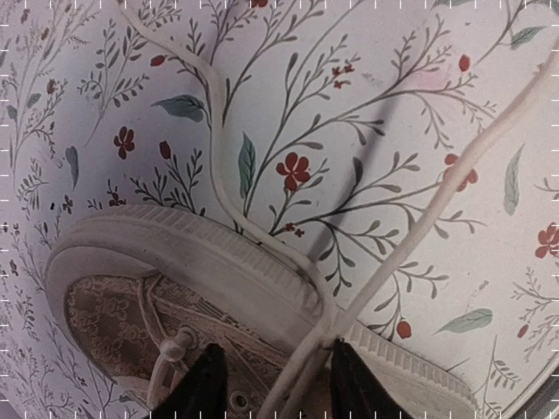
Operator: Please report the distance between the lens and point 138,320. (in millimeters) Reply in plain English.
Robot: Depth: 105mm.
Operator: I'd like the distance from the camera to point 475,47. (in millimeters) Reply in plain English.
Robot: Maybe 100mm.
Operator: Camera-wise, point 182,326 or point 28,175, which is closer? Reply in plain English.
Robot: Point 182,326, it seems.
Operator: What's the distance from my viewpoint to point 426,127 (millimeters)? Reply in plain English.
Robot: Maybe 112mm.
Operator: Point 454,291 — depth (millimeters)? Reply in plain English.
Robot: Somewhere near 118mm.
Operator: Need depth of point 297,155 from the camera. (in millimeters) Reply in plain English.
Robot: I'd estimate 127mm.
